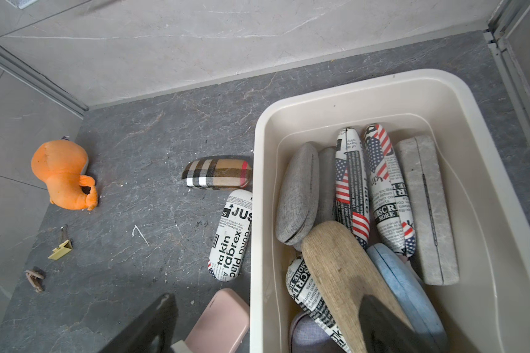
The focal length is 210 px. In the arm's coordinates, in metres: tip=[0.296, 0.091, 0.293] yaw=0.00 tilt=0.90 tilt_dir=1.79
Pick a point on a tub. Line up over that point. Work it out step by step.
Tub: at (485, 243)
Spot straight below the gripper: (306, 291)
Error right in the image ≈ 0.167 m
Error up in the image ≈ 0.040 m
Image right, in the arm's axes = (cos(yaw), sin(yaw)) = (cos(0.00), sin(0.00)) = (1.000, 0.000)
Image up, in the arm's axes = (-sin(yaw), cos(yaw)) = (0.000, 1.000)
Move = error right × image right + error up × image up = 0.167 × (1.000, 0.000) + 0.040 × (0.000, 1.000) = (0.167, 0.040) m
Target = tip + move = (0.296, 0.091) + (0.167, 0.040) = (0.463, 0.131) m
Length of the move = √(0.167² + 0.040²) = 0.172 m
Lined up before the move (within 0.02 m)? 0.172 ≥ 0.02, so no
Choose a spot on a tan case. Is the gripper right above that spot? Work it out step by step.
Tan case: at (341, 272)
Spot straight below the gripper: (306, 291)
Error right in the image ≈ 0.038 m
Error up in the image ≈ 0.016 m
Image right, in the arm's axes = (cos(yaw), sin(yaw)) = (cos(0.00), sin(0.00)) = (1.000, 0.000)
Image up, in the arm's axes = (-sin(yaw), cos(yaw)) = (0.000, 1.000)
Move = error right × image right + error up × image up = 0.038 × (1.000, 0.000) + 0.016 × (0.000, 1.000) = (0.038, 0.016) m
Target = tip + move = (0.296, 0.091) + (0.038, 0.016) = (0.334, 0.107) m
Length of the move = √(0.038² + 0.016²) = 0.041 m
Lined up (within 0.02 m)? 0.041 ≥ 0.02, so no
